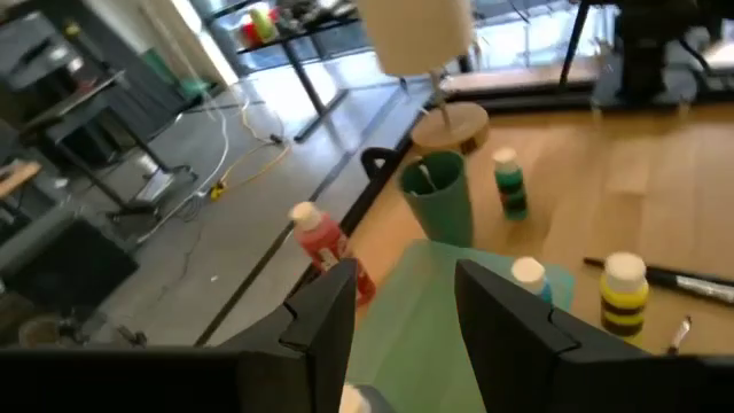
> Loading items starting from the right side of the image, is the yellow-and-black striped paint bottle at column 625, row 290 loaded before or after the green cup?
before
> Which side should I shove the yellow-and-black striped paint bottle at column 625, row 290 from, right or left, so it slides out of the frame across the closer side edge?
left
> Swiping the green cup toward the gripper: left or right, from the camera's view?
left
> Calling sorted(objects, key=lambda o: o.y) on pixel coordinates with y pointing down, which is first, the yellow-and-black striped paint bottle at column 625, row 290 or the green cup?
the green cup
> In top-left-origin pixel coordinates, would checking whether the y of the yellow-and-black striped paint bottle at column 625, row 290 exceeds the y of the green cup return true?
yes
